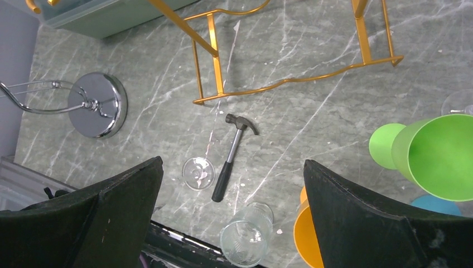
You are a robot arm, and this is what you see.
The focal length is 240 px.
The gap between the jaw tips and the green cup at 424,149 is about 0.298 m.
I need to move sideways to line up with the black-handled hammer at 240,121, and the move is 0.005 m to the right.
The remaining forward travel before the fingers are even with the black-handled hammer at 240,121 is 0.218 m.
